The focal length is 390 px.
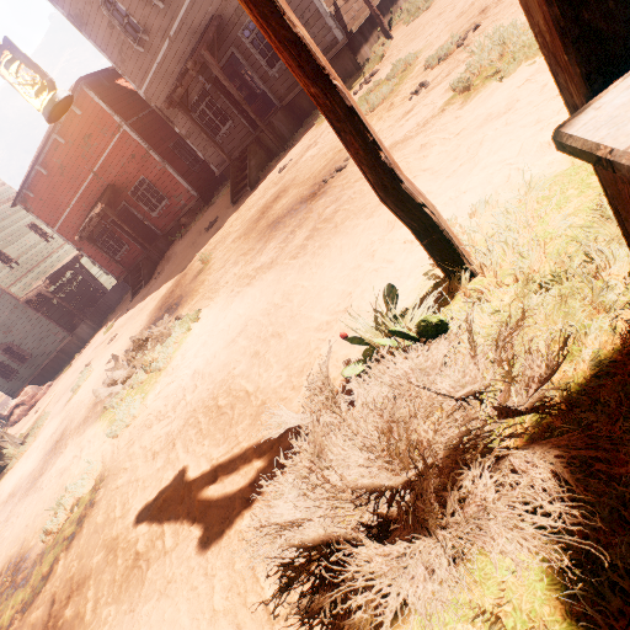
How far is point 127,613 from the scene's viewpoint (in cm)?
265

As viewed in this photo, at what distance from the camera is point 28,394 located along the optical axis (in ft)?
72.2

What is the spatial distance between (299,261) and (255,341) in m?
1.30

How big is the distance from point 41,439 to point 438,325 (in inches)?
504

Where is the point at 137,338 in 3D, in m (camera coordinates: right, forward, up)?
(-3.21, 7.00, -0.45)

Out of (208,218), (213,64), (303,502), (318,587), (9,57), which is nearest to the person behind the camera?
(318,587)

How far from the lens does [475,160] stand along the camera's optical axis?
11.7 feet

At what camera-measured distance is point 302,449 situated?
195 cm

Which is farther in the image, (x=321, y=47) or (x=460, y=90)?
(x=321, y=47)

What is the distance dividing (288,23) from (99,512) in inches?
194

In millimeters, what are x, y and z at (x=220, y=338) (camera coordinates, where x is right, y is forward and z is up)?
(-1288, 5329, -345)

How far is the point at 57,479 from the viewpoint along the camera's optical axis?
21.8ft

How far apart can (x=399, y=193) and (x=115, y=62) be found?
18338 mm

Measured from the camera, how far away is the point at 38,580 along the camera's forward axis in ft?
13.8

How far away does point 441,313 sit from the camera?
89.5 inches

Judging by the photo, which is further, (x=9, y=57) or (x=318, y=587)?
(x=9, y=57)

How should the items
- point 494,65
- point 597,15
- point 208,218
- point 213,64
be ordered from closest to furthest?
point 597,15
point 494,65
point 213,64
point 208,218

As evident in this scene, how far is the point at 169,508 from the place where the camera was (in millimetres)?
3221

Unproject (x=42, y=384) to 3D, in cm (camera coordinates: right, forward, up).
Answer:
(-1831, 2568, -473)

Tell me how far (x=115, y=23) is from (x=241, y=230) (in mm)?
11111

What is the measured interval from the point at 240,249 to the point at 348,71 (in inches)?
326

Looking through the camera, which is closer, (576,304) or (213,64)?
(576,304)

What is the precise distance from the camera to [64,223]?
21104 mm
